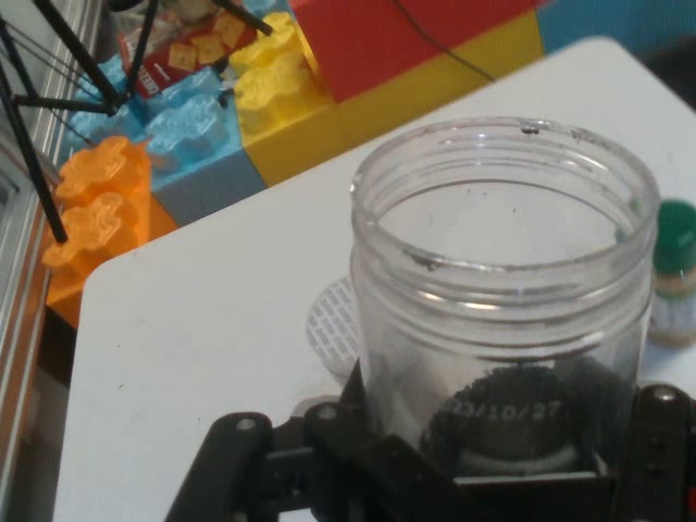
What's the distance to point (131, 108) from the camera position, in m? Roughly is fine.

1.06 m

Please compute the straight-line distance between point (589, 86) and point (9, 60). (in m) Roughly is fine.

0.96 m

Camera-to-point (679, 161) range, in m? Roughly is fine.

0.52 m

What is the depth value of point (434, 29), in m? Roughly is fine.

0.88 m

